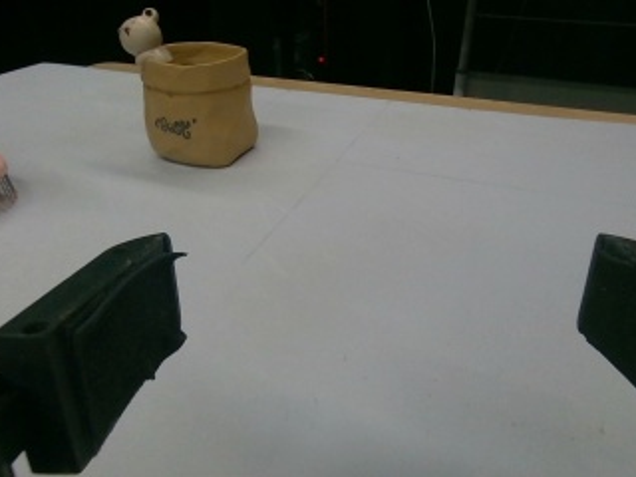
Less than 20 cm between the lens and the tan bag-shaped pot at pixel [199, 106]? no
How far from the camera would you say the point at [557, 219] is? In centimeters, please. 25.6 cm or so.
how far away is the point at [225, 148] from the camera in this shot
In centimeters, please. Maybe 32.7 cm.
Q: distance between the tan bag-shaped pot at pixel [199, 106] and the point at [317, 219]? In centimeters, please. My estimate is 12.1 cm.
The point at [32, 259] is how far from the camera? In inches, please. The point at [32, 259] sits about 9.9 in away.
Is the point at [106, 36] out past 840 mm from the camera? yes
